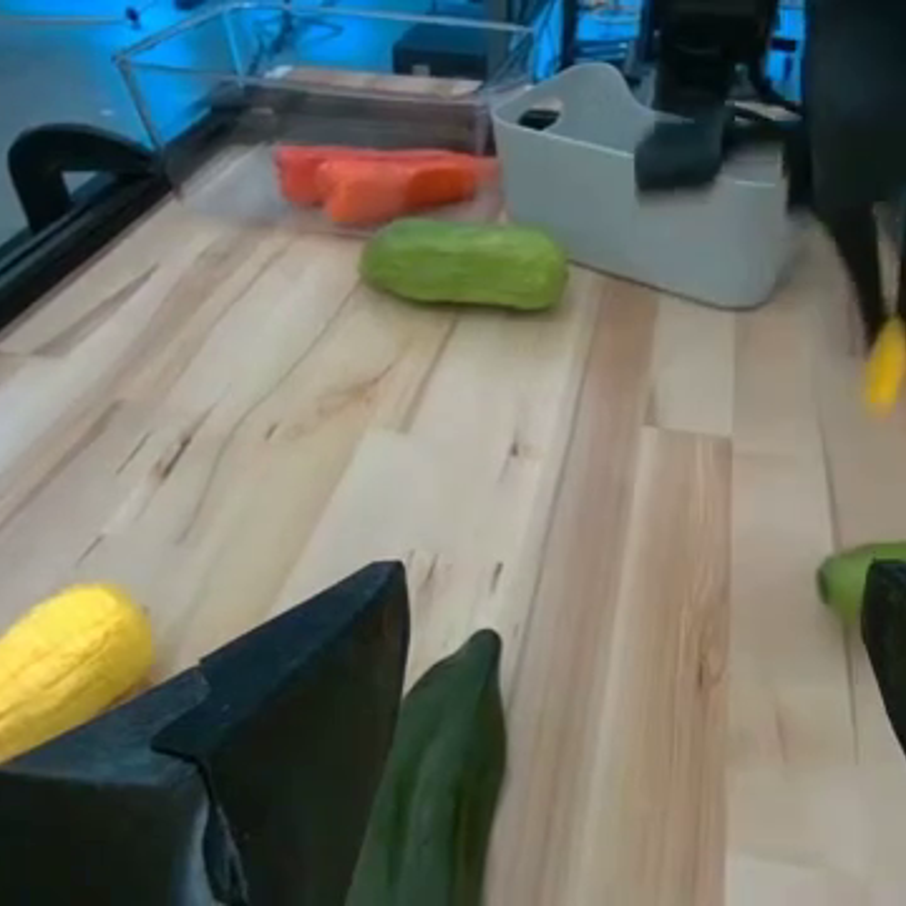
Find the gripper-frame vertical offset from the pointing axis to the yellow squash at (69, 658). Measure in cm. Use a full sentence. The tool-frame vertical offset from the gripper line to the yellow squash at (69, 658) comes out to 9.0 cm down.
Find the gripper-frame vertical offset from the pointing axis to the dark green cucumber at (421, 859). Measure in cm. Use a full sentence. The tool-frame vertical offset from the gripper line to the dark green cucumber at (421, 859) comes out to 12.0 cm down.
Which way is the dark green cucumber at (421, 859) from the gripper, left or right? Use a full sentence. The dark green cucumber at (421, 859) is positioned to the gripper's left.
